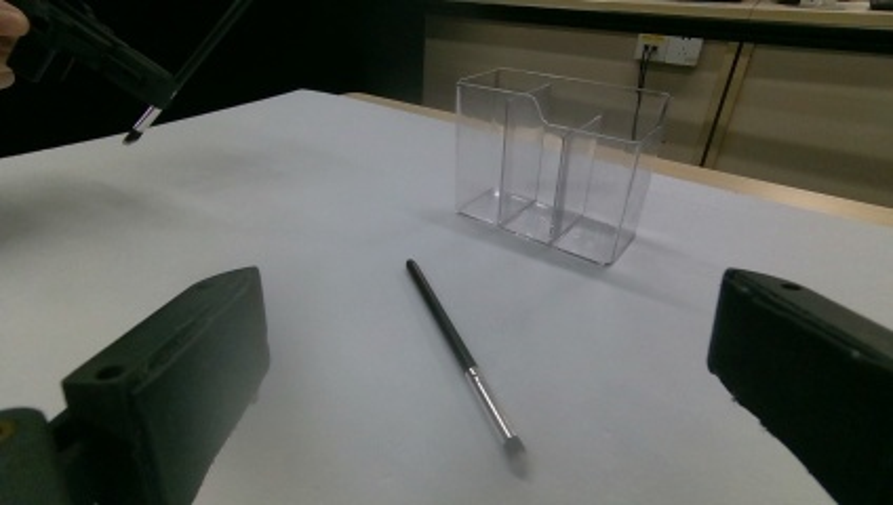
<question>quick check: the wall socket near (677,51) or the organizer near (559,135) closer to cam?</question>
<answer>The organizer.</answer>
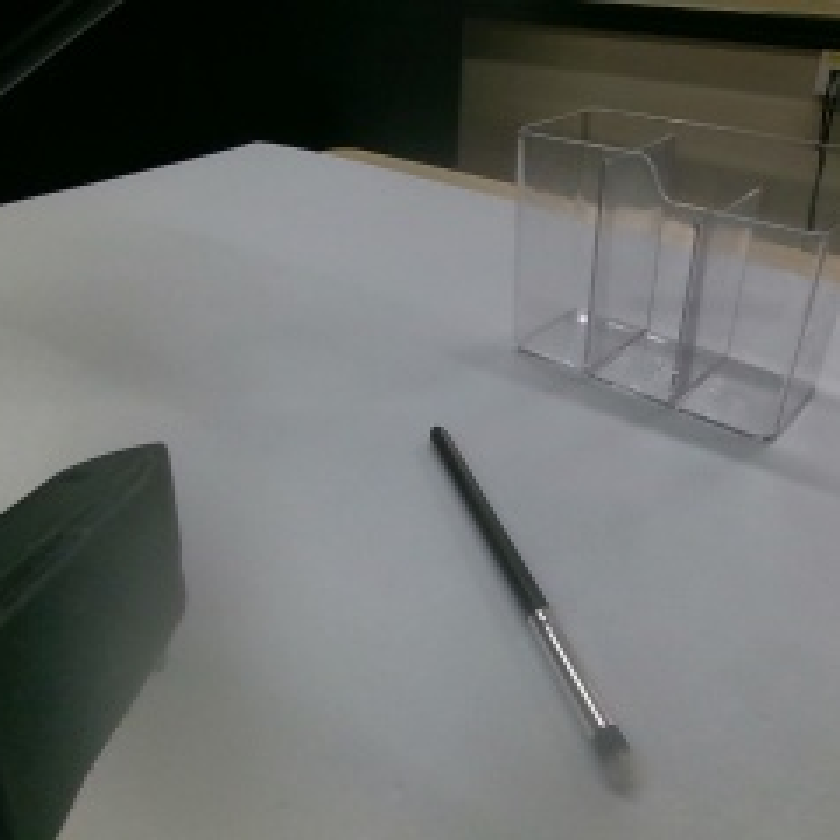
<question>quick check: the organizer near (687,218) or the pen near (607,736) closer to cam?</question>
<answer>The pen.</answer>
